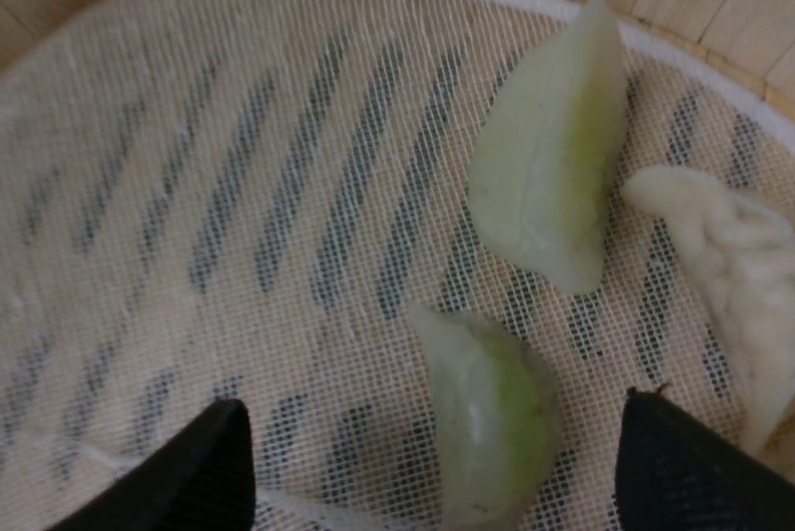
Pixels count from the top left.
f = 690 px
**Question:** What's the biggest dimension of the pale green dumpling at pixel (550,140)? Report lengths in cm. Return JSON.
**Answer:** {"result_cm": 5}

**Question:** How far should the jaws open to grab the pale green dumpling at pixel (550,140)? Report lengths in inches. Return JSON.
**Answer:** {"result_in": 1}

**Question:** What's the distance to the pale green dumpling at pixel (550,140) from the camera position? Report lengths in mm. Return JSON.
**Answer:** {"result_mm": 141}

